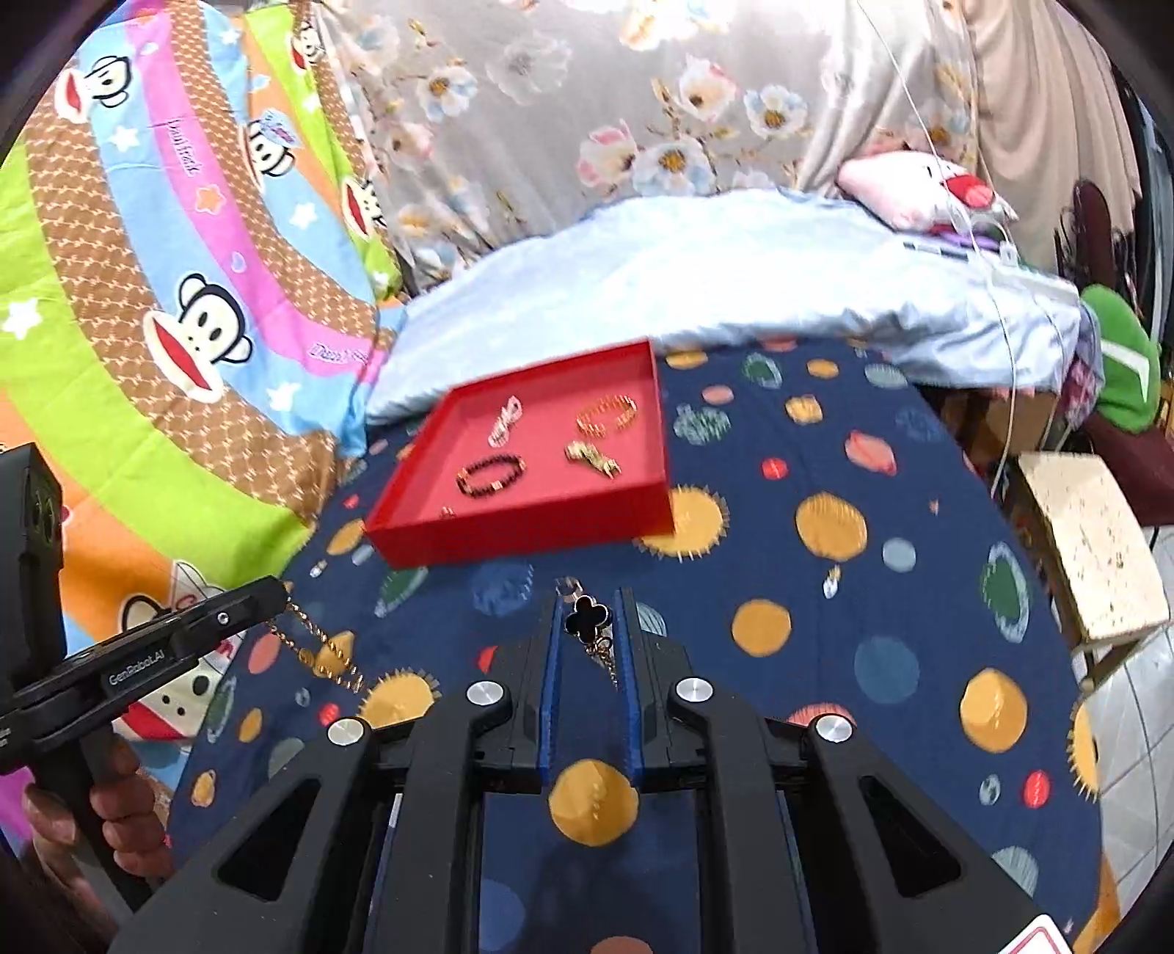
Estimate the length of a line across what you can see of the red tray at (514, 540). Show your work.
True span ~ 24.9 cm
Opposite edges: (394, 475), (665, 437)
Span in pixels = sqrt((665 - 394)**2 + (475 - 437)**2) = 274 px
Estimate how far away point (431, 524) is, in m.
0.319
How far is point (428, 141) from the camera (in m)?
0.894
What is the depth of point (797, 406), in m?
0.383
